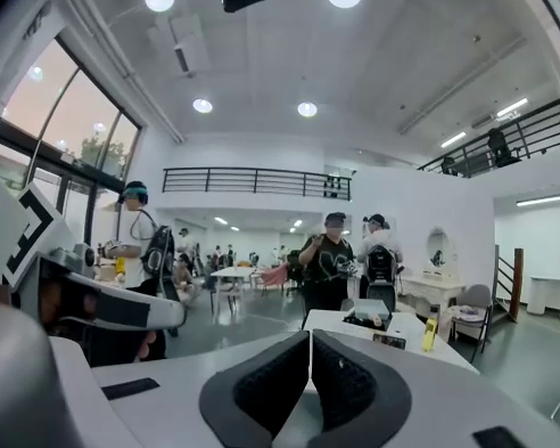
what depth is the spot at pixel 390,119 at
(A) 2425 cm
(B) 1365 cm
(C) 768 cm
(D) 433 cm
(D)
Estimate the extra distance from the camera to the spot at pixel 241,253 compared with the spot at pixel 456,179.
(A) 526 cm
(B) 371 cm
(B)
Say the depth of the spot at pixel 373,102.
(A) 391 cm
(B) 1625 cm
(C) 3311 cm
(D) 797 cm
(A)
